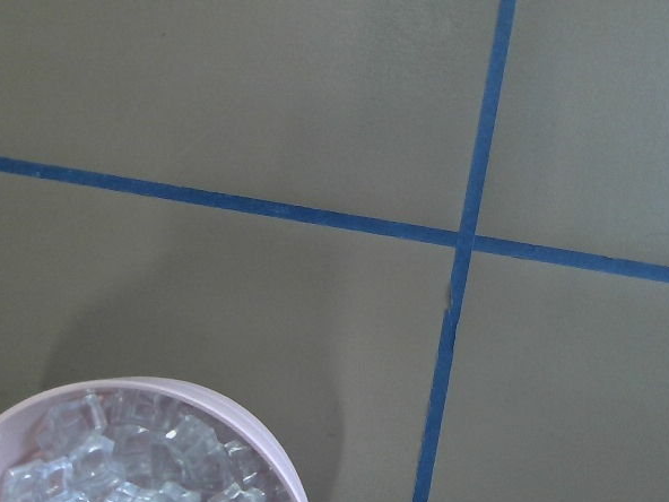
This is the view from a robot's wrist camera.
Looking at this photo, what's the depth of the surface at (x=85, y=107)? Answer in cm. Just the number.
35.3
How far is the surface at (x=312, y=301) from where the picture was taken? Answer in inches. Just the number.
13.5
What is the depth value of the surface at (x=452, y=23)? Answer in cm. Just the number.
33.3
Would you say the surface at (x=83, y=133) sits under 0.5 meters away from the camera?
Yes.
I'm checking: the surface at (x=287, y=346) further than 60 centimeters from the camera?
No.
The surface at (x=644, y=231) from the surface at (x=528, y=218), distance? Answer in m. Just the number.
0.072
